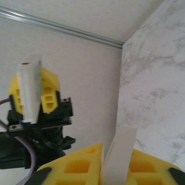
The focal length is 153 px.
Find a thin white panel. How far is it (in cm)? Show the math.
Location: (120, 152)
Endpoints: (107, 153), (130, 159)
Size in the image = sqrt((130 - 107)**2 + (159 - 153)**2) = 24 px
Actual size ~ 1.1 cm
Depth = focal length * actual size / size in the image = 153 * 1.1 / 24 = 7.0 cm
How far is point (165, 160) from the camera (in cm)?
41.5
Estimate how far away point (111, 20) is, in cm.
71.5
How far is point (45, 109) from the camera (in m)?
0.215
